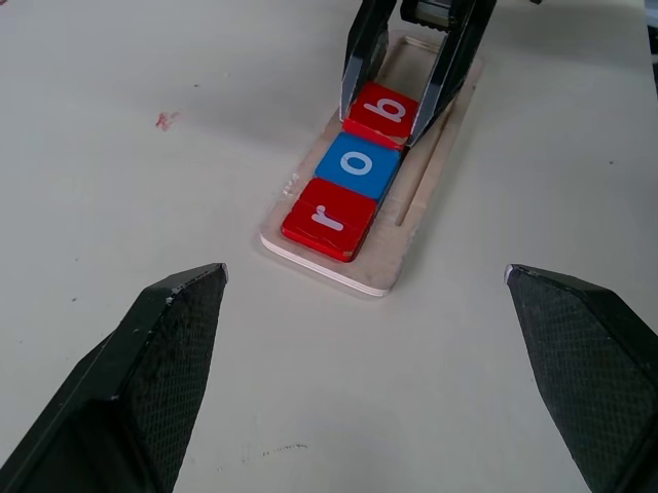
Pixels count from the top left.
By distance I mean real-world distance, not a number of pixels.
Query: Between the spot at pixel (x=13, y=416) and the spot at pixel (x=548, y=257), what's the distance?
Result: 0.206 m.
Query: How far from the camera would you say the spot at pixel (x=13, y=416) is?
Result: 0.124 m.
Query: How far off is the spot at pixel (x=500, y=173) from the spot at pixel (x=368, y=100)?
Result: 0.073 m.
Query: How much extra distance from the camera does the spot at pixel (x=500, y=173) have compared with the spot at pixel (x=489, y=471)?
Result: 0.063 m.
Query: How far is the spot at pixel (x=368, y=100) from where the picture was taken?
Result: 0.191 m.
Query: Distance of the spot at pixel (x=330, y=239) from the lens?
Result: 0.158 m.
Query: Please report the distance between the lens and the spot at pixel (x=548, y=257).
Result: 0.177 m.
Query: camera to the spot at pixel (x=278, y=121) distance pls
Result: 0.195 m.
